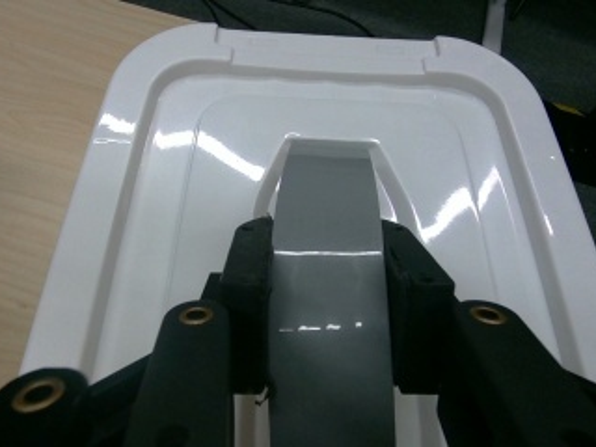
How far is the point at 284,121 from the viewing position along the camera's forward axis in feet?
0.477

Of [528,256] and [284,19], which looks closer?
[528,256]

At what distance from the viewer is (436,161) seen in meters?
0.142

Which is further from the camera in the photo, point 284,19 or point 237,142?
point 284,19

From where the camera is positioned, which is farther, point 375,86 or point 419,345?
point 375,86

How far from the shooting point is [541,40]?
1.616m

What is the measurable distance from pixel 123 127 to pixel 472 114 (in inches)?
5.00

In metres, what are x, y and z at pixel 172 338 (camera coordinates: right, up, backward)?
(-0.019, -0.018, -0.061)

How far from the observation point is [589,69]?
1549 mm

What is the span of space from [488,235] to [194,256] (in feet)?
0.281

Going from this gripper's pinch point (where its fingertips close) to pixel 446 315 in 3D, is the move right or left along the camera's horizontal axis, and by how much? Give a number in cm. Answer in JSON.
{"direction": "right", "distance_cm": 2.1}

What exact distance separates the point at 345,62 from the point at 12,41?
0.336 m

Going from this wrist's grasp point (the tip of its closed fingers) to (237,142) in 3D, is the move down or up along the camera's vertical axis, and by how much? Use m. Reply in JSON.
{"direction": "up", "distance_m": 0.034}

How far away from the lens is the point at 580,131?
1.322m

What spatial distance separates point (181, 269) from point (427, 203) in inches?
3.07

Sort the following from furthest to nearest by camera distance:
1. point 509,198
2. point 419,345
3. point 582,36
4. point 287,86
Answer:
point 582,36 > point 287,86 > point 509,198 > point 419,345

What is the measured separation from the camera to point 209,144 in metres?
0.136

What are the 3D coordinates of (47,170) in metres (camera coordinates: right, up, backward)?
(-0.177, 0.038, -0.279)

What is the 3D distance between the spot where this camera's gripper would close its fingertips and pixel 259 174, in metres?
0.031

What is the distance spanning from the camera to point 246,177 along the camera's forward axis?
12.5cm

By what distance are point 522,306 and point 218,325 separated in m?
0.082

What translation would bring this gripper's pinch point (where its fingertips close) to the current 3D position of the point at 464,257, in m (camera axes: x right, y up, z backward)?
(0.042, -0.003, -0.003)

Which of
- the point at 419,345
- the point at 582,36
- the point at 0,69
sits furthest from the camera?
the point at 582,36

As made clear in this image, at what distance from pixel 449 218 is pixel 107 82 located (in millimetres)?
313

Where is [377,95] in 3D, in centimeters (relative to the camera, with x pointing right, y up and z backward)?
(3.1, 5.0, -16.1)

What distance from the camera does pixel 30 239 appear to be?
0.251 m

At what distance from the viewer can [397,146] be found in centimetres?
14.4
